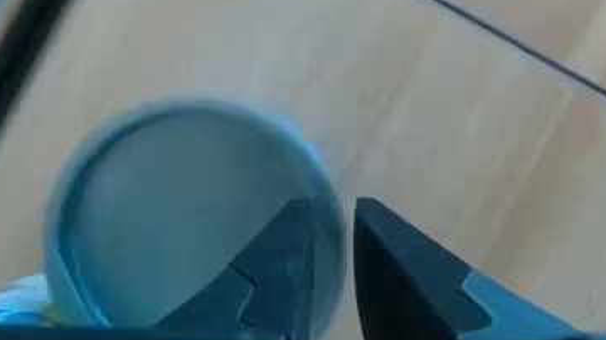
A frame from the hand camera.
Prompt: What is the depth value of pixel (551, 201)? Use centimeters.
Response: Roughly 15 centimeters.

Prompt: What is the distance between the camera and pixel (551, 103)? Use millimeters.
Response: Estimated at 143 millimeters.

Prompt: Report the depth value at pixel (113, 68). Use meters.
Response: 0.15 meters.

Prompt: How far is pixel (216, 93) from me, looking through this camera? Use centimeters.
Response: Roughly 15 centimeters from the viewpoint.

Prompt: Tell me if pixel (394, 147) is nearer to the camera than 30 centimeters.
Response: Yes.

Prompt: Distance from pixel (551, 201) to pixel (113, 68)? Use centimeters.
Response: Roughly 12 centimeters in a straight line.

